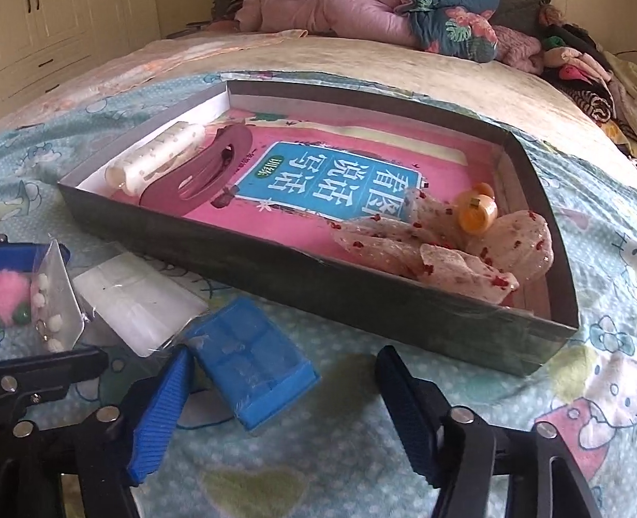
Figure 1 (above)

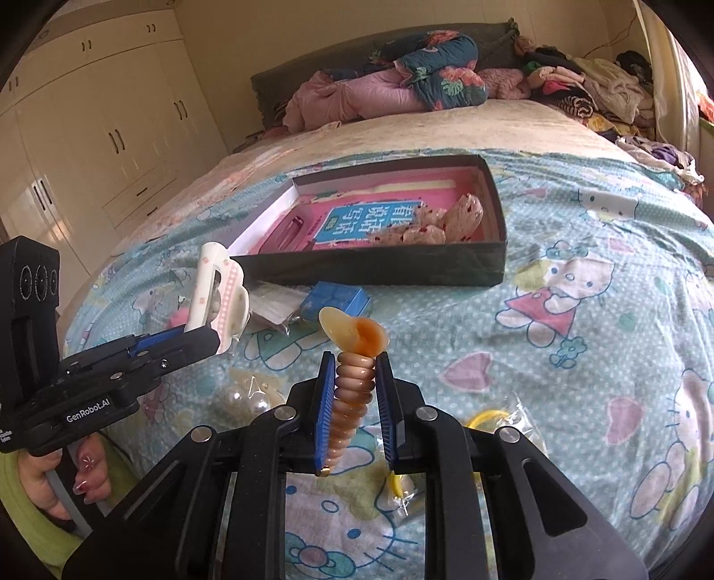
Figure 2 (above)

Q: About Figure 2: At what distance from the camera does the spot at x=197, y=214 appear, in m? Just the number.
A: 0.624
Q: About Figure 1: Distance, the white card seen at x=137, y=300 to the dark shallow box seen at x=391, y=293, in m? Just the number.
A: 0.105
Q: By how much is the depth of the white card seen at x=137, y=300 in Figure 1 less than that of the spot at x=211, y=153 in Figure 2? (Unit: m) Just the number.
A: 2.217
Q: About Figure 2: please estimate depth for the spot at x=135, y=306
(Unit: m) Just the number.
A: 0.341
